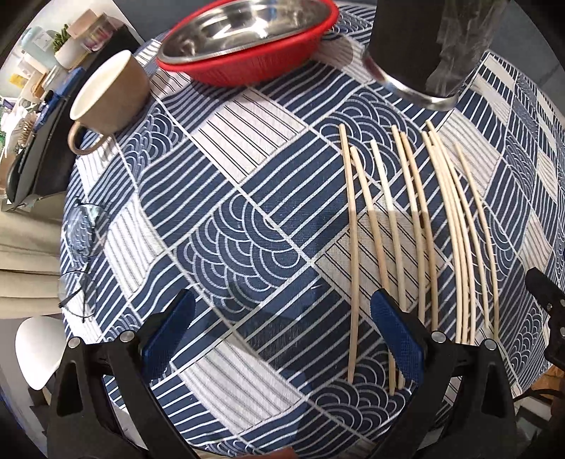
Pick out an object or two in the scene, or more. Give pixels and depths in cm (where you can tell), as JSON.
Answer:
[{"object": "red bowl", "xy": [253, 66], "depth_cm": 12.8}, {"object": "tall black utensil cup", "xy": [434, 46]}, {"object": "cluttered side shelf", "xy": [31, 117]}, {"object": "tan mug", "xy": [109, 95]}]

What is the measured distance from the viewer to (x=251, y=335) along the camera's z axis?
138 millimetres

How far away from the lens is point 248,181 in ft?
0.512

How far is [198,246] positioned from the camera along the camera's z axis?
0.153 m

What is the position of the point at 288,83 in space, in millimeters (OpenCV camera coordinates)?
(7, -134, 167)

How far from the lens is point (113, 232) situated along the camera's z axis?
0.166 m

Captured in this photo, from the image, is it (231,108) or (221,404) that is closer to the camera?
(221,404)

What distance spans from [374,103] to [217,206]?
158mm

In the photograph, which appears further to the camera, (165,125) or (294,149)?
(165,125)

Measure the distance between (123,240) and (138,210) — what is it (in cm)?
3.3

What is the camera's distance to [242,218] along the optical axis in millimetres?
152

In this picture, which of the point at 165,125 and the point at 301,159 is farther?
the point at 165,125

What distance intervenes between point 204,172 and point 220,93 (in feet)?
0.285

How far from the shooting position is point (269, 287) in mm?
142

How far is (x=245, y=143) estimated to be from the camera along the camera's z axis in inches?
6.36

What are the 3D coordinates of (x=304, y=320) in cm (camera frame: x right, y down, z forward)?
(1.5, 6.0, 13.6)

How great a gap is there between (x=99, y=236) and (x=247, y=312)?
17.5 centimetres

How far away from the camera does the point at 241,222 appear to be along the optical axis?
0.497 ft
